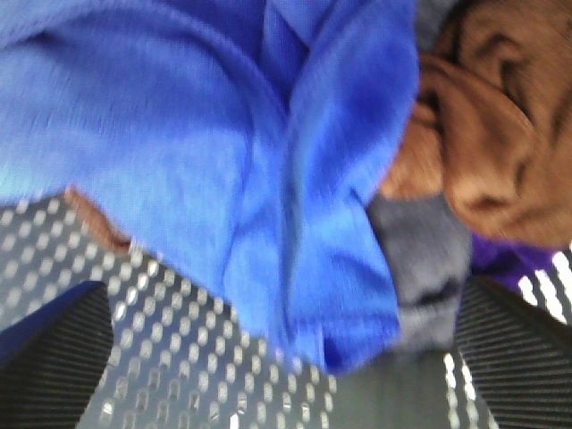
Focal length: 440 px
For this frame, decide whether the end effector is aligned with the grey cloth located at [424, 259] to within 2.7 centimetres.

No.

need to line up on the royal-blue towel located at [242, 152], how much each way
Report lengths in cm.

About 1.6 centimetres to the left and 2.5 centimetres up.

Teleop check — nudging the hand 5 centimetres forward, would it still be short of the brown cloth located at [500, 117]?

Yes.

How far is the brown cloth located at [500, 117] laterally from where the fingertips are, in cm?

Approximately 8.6 centimetres to the right.

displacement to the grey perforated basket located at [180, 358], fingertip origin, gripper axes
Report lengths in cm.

Should be 4.9 centimetres to the left, 7.7 centimetres down and 7.1 centimetres forward.

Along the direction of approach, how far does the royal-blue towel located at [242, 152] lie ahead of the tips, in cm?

The royal-blue towel located at [242, 152]: 7.3 centimetres.

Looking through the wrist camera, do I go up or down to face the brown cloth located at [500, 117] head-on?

In the picture, up.

